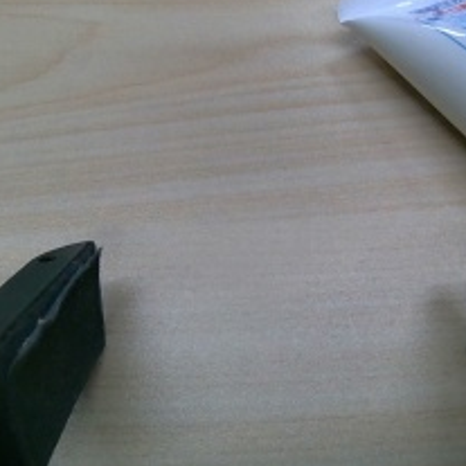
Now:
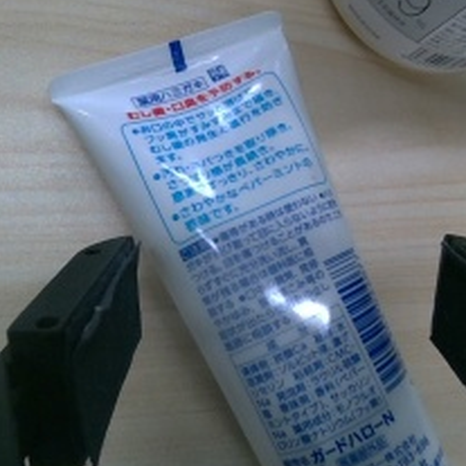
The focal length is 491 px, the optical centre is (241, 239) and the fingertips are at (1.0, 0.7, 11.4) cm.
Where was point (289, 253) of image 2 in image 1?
out of view
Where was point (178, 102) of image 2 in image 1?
[454, 7]
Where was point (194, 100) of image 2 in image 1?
out of view
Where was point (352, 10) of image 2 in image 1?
out of view
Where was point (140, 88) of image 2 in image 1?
[413, 6]
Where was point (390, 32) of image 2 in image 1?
out of view
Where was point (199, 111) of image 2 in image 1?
out of view
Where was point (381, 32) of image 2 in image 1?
out of view
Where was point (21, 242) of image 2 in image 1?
[324, 147]
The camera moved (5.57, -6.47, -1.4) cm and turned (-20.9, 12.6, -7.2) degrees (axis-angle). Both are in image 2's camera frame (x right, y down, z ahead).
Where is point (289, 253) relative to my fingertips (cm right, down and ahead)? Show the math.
Match in image 1: out of view, so can't triangulate
Estimated depth ≈ 10.9 cm
Right of the camera = (x - centre x) × depth / focal length = (289 - 241) × 10.9 / 491 = 1.1 cm
Down from the camera = (y - centre y) × depth / focal length = (253 - 239) × 10.9 / 491 = 0.3 cm
Offset = (right, down, depth) - fingertips = (1.1, 0.3, 10.9) - (1.0, 0.7, 11.4) = (0.1, -0.4, -0.5) cm
Between the fingers? yes
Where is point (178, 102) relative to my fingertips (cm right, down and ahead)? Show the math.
Match in image 1: (454, 7)
Lens distortion: small
Corrected for the turn = (454, 7) rotated by (20.9, -12.6, 7.2) degrees = (417, -204)
Parallax in y = -204 - 102 = -306 px
Pixels from centre = -204 - 239 = -443 px
Depth = (focal length × move down - pixels from centre × move ahead) / parallax = (491 × (-6.47) - (-443) × (-1.4)) / (-306) = (-3176.77 - 620.2) / (-306) = -3796.97 / (-306) = 12.4 cm
Right of the camera = (x - centre x) × depth / focal length = (178 - 241) × 12.4 / 491 = -1.6 cm
Down from the camera = (y - centre y) × depth / focal length = (102 - 239) × 12.4 / 491 = -3.5 cm
Offset = (right, down, depth) - fingertips = (-1.6, -3.5, 12.4) - (1.0, 0.7, 11.4) = (-2.6, -4.2, 1.0) cm
Between the fingers? no
